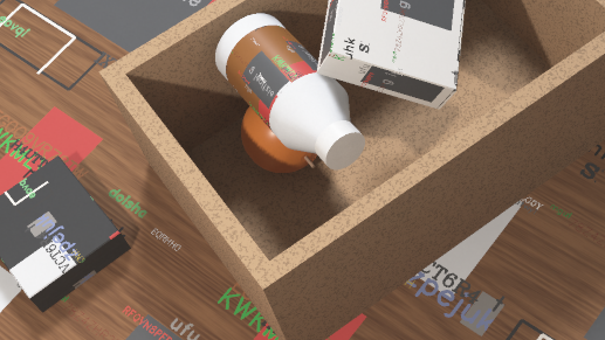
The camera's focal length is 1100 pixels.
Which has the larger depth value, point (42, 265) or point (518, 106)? point (42, 265)
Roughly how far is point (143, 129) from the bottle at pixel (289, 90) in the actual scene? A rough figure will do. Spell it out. ten centimetres
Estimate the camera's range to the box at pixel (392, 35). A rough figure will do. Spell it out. seventy-one centimetres
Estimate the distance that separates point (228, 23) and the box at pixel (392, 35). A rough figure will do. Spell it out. twelve centimetres
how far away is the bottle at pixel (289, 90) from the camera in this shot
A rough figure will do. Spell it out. seventy-one centimetres
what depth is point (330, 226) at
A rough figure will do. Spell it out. sixty-five centimetres
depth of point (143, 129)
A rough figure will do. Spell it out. seventy-one centimetres
